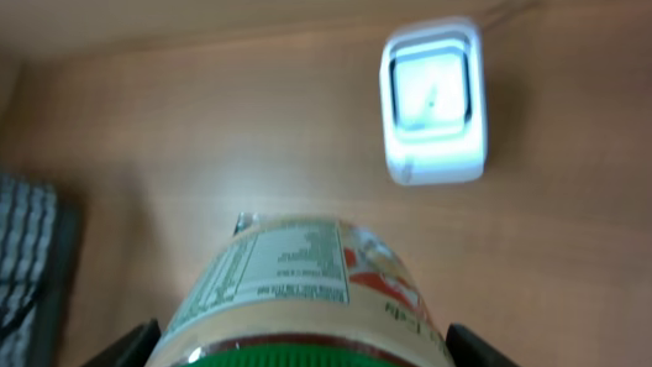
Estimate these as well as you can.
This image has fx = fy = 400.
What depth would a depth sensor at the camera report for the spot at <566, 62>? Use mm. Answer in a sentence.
I'd estimate 426 mm.
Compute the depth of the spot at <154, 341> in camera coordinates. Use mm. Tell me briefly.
Roughly 84 mm.
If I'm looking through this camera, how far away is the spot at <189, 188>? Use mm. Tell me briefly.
About 547 mm from the camera.
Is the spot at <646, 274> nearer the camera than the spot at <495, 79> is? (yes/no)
yes
